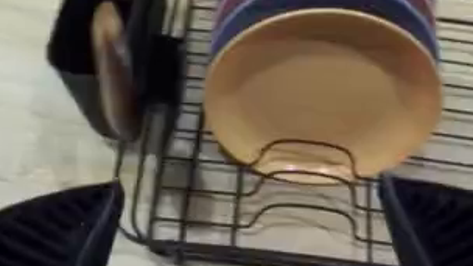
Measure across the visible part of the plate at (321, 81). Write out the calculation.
Physical size ~ 17.2 cm
Opposite edges: (206, 96), (441, 96)
Size in pixels = 441 - 206 = 235 px
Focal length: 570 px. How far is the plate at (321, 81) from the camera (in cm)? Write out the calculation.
Depth = focal length * physical size / size in pixels = 570 * 17.2 / 235 = 41.7 cm
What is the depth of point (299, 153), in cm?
47.4
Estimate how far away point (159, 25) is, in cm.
50.6
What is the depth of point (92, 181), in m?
0.482
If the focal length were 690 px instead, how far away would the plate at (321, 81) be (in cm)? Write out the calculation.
Depth = focal length * physical size / size in pixels = 690 * 17.2 / 235 = 50.5 cm
